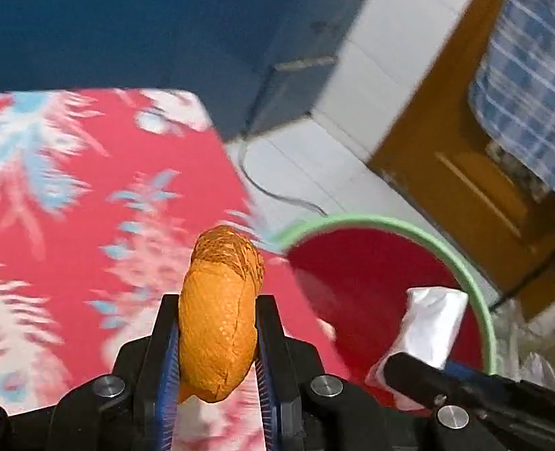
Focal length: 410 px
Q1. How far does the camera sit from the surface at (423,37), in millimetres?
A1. 1156 mm.

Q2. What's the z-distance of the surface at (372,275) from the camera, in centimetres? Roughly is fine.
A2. Maybe 44 cm.

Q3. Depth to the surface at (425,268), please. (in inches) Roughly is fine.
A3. I'd estimate 16 in.

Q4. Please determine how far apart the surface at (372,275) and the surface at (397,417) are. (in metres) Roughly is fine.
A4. 0.37 m or so.

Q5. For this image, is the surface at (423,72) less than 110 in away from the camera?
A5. Yes

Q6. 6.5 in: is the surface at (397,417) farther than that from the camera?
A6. No

